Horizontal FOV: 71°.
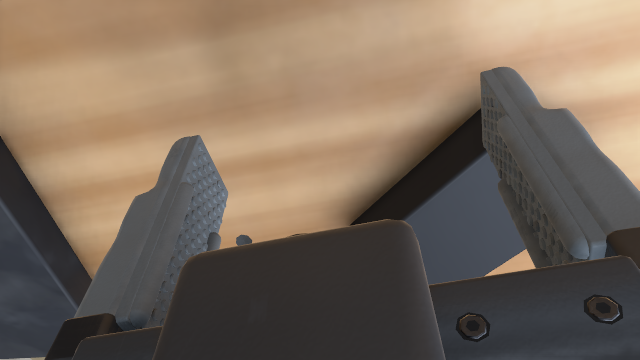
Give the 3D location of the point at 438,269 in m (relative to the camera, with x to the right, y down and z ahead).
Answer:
(0.062, 0.047, 0.236)

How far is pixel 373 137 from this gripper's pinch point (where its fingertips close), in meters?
0.062

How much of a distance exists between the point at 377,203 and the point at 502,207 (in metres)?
0.062

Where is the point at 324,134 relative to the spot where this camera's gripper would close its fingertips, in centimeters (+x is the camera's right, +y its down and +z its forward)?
(-0.5, -0.7, 5.8)

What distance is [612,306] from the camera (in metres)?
0.062

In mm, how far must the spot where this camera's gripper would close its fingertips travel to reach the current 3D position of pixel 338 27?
53

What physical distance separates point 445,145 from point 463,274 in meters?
0.073

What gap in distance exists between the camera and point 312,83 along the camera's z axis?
0.650ft

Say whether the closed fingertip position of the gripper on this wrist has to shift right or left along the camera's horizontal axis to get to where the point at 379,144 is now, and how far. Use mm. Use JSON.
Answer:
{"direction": "right", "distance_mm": 21}

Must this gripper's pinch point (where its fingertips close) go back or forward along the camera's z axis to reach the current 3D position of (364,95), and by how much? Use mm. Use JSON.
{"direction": "forward", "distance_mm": 45}

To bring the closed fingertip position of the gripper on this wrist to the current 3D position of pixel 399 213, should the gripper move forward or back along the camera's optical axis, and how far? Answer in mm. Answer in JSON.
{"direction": "forward", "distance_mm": 60}

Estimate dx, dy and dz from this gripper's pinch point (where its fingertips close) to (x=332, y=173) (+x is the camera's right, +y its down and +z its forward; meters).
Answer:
(-0.001, 0.011, 0.073)

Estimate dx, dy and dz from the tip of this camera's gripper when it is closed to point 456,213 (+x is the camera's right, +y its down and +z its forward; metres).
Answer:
(0.056, 0.030, 0.053)

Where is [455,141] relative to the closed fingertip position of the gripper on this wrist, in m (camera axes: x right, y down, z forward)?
(0.055, -0.003, 0.051)

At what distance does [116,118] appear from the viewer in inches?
8.24

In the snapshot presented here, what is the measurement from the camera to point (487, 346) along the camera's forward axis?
6.3 centimetres

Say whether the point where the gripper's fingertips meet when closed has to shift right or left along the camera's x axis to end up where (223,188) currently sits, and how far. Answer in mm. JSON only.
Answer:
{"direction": "left", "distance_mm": 44}

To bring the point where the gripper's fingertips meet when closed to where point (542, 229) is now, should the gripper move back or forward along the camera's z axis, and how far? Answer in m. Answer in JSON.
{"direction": "back", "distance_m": 0.050}

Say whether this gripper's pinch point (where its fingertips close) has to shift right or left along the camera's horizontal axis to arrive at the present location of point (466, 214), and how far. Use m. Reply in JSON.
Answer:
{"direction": "right", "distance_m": 0.061}
